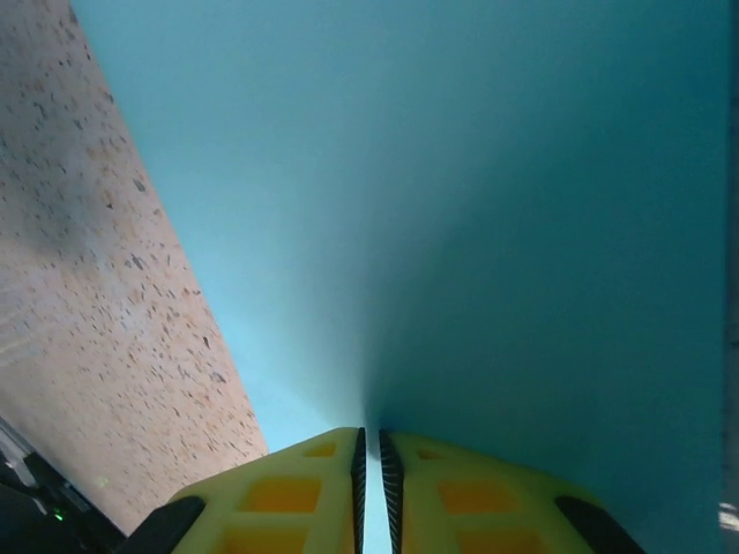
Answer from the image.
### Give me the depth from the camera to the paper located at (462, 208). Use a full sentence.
As far as I can tell, the paper located at (462, 208) is 6.0 centimetres from the camera.

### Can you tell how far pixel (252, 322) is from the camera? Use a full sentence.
The z-distance from the camera to pixel (252, 322) is 10.1 centimetres.

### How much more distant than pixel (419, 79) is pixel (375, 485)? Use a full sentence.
Relative to the camera, pixel (375, 485) is deeper than pixel (419, 79) by 4.4 centimetres.

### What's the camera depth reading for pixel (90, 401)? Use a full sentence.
Looking through the camera, pixel (90, 401) is about 22.1 centimetres away.

